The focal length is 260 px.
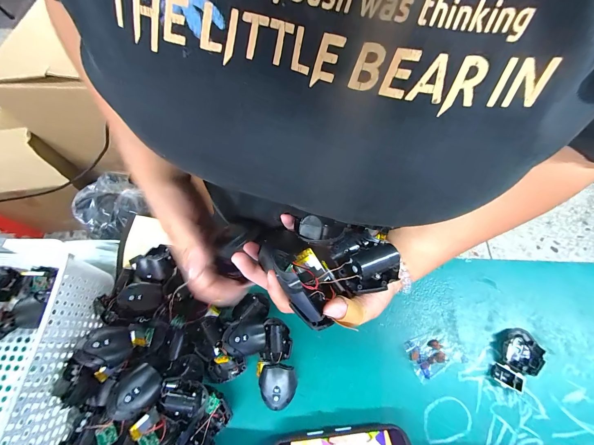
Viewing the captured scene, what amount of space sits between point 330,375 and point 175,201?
1.091 feet

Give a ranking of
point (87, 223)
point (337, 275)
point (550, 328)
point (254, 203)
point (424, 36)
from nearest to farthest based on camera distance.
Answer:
point (424, 36), point (337, 275), point (254, 203), point (550, 328), point (87, 223)

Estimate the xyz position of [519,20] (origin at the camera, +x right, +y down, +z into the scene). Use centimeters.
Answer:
(8.2, -7.4, 9.6)

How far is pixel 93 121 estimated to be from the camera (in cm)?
97.9

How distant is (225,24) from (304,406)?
438 millimetres

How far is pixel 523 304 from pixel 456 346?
0.464 feet

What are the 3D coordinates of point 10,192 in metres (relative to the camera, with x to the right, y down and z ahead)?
(-1.122, -0.118, 1.025)

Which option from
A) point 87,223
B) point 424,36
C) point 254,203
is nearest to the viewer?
point 424,36

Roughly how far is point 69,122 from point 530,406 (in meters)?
1.396

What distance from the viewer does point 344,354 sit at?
0.405 metres

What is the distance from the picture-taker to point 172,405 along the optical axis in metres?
0.334

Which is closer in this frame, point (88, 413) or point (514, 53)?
point (514, 53)

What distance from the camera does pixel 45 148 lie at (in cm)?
85.4

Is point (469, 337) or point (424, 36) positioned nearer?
point (424, 36)

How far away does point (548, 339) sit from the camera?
1.336ft

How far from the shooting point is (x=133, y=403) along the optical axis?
1.060ft

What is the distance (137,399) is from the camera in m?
0.327

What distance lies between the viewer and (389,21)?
9.9cm

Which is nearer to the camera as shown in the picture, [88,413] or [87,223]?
[88,413]

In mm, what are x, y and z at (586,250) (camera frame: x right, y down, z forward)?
(1386, 136, 1255)

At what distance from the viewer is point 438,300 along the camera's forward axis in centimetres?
43.7

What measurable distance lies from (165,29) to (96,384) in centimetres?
40.4
